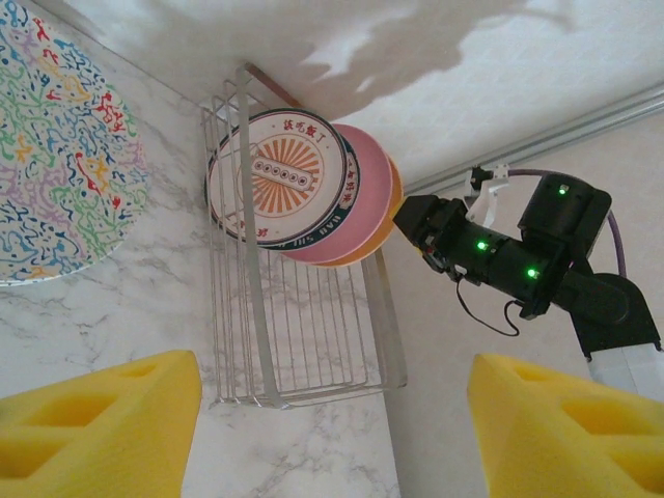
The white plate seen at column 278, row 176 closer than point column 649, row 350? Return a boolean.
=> False
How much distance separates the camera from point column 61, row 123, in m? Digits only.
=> 0.365
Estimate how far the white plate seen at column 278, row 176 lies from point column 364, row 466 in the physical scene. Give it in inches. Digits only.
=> 18.5
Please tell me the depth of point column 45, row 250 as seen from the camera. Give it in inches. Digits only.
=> 12.6
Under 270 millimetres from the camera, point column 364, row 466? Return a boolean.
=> False
